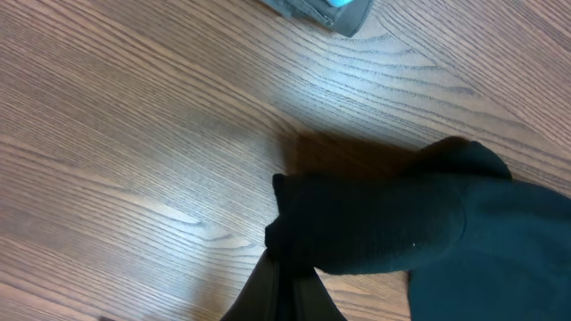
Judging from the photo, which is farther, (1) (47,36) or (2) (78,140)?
(2) (78,140)

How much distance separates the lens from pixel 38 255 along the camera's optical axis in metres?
0.353

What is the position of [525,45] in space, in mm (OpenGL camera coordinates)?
(253, 124, -305)

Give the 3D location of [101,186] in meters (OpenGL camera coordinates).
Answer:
(-0.213, -0.029, -0.329)

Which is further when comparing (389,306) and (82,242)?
(389,306)

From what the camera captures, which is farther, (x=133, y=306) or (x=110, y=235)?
(x=133, y=306)

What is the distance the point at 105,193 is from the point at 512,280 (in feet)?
1.773

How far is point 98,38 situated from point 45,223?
22.6 centimetres

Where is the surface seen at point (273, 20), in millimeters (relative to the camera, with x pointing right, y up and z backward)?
(-14, 138, -284)

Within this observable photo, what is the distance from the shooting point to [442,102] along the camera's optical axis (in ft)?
1.050

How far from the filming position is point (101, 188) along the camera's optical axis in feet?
1.082

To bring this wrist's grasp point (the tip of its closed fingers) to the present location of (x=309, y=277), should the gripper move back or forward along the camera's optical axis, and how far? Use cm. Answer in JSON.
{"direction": "back", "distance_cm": 2.3}

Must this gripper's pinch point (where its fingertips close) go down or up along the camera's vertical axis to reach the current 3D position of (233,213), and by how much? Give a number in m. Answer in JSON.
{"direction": "down", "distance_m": 0.029}

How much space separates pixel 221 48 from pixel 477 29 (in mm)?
265

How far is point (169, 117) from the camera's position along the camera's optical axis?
30.9cm

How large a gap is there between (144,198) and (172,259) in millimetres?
89

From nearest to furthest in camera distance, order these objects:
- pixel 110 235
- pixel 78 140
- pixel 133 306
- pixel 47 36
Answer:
pixel 47 36
pixel 78 140
pixel 110 235
pixel 133 306

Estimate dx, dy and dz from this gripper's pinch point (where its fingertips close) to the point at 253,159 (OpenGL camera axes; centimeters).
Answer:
(-3.7, 3.6, -23.3)

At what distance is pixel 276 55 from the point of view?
0.295m

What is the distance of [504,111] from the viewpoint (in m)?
0.327

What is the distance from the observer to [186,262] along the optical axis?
1.206 ft

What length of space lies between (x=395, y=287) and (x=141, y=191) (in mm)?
355

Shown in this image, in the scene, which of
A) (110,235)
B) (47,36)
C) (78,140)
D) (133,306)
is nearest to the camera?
(47,36)

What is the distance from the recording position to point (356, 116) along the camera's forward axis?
0.320 m

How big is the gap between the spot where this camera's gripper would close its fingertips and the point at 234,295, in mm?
335

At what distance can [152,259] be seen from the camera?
36.3 cm

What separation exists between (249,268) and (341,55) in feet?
0.921
